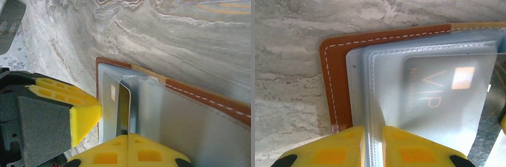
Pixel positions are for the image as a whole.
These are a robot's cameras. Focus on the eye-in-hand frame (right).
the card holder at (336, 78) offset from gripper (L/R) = 1.5cm to the left.
